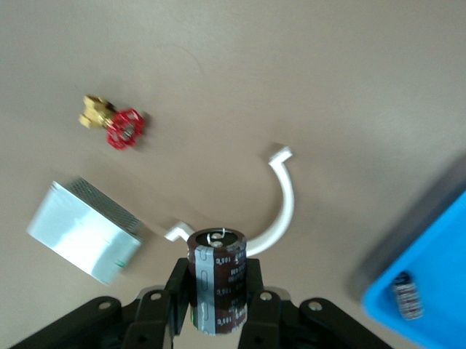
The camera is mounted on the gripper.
Q1. If the valve were pushed a little toward the left edge of the frame, would it get farther from the centre?
A1. yes

Q2. Scanning the photo from the right edge inward, does the dark brown capacitor show up earlier than the valve?
A2. yes

Q3. Which way should I slide the picture under the crop box to centre the box @ x=84, y=242, left or right?
A3. right

Q4. Scanning this photo from bottom to top, which do you reach first, the dark brown capacitor or the valve?
A4. the dark brown capacitor

Q5. With y measured upward from the image's bottom edge, which of the dark brown capacitor or the valve comes first when sorting by y descending?
A5. the valve

